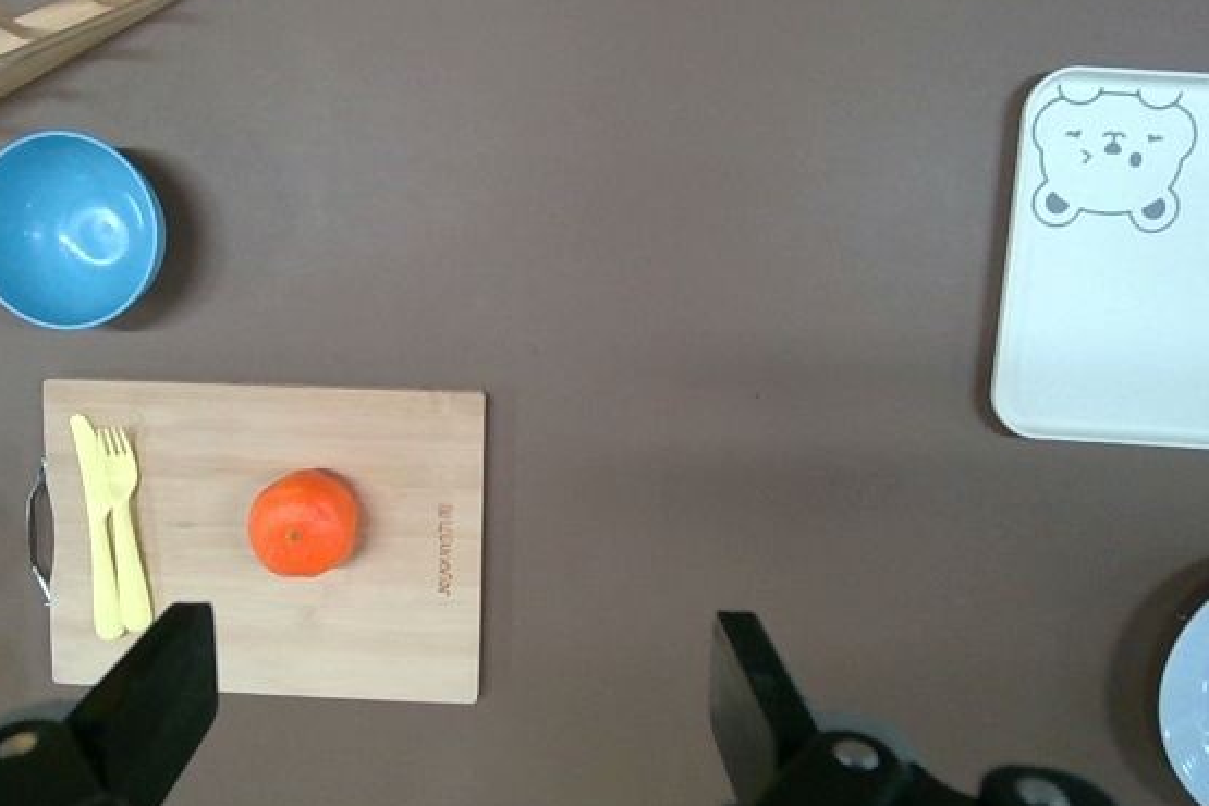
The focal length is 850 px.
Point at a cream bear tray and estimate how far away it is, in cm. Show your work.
Pixel: (1105, 295)
Endpoints: (1100, 68), (1100, 441)
Size in pixels = 441 − 68 = 373 px
Actual size ≈ 26.9 cm
Distance from the camera = focal length × actual size ÷ size in pixels = 850 × 26.9 ÷ 373 = 61.3 cm
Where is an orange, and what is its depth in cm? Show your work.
Pixel: (301, 526)
Endpoints: (249, 522), (358, 522)
Size in pixels = 358 − 249 = 109 px
Actual size ≈ 7.4 cm
Distance from the camera = focal length × actual size ÷ size in pixels = 850 × 7.4 ÷ 109 = 57.7 cm
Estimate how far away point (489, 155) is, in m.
0.616
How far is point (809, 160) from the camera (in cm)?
61.0
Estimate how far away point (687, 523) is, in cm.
63.5
